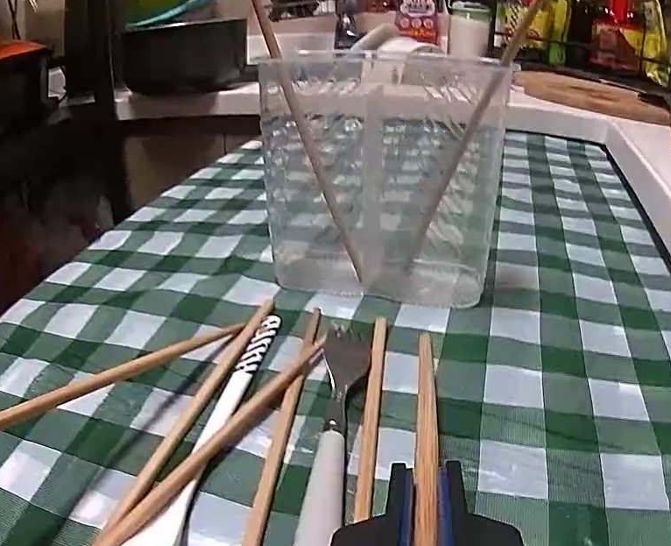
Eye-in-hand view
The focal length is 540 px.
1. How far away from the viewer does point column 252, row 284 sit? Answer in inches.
14.5 in
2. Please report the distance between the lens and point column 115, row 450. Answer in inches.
9.3 in
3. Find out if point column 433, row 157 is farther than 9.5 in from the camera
yep
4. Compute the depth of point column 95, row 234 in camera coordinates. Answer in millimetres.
972 mm
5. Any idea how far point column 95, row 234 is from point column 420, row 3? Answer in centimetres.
85.1 cm
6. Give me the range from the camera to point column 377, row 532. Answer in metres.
0.090 m
